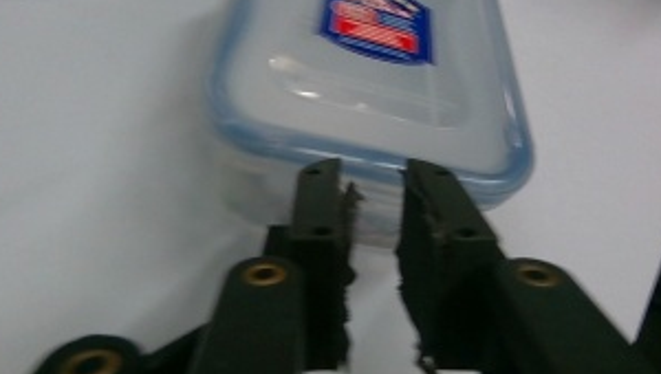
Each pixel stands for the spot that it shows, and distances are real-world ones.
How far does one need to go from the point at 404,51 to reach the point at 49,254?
0.116 meters

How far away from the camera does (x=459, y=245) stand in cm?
7.0

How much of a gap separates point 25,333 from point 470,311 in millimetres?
112

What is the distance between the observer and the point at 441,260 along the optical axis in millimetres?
70

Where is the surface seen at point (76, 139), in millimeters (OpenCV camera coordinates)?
(-84, -16, 156)

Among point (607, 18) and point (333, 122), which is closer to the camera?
point (333, 122)

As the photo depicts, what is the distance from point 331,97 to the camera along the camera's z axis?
12.1cm

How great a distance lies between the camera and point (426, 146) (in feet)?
0.392

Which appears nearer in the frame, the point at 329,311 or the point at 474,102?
the point at 329,311

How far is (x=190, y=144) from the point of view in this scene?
0.544ft

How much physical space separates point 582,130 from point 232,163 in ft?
0.584

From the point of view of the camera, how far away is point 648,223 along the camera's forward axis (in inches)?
7.73

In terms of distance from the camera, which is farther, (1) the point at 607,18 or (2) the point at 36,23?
(1) the point at 607,18

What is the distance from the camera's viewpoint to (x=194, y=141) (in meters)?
0.167

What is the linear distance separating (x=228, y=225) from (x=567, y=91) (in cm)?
18.4

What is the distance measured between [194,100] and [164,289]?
0.247ft

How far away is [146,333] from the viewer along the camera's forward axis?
5.00 inches

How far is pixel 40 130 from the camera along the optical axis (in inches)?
6.11

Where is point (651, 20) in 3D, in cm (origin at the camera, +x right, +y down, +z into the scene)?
(20.5, -10.6, 30.4)

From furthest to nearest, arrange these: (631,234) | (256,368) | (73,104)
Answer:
(631,234)
(73,104)
(256,368)

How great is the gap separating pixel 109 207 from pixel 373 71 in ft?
0.293

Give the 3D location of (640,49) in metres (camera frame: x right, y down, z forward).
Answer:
(0.182, -0.081, 0.279)

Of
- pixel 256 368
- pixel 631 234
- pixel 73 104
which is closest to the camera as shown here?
pixel 256 368
